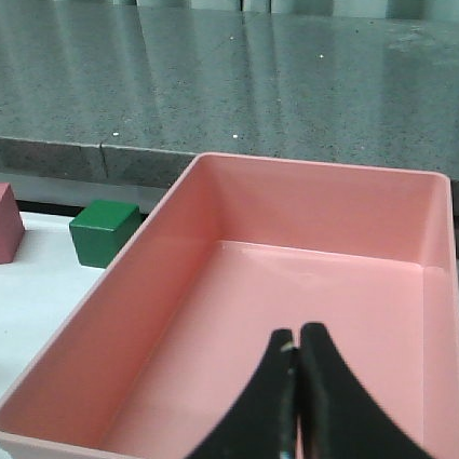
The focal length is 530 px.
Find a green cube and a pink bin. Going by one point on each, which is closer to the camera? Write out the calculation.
Green cube: at (99, 231), depth ≈ 50.5 cm
Pink bin: at (256, 245), depth ≈ 55.7 cm
Depths: 50.5 < 55.7
Answer: green cube
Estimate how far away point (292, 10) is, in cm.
105.0
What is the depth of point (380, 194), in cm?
50.4
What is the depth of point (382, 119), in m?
0.622
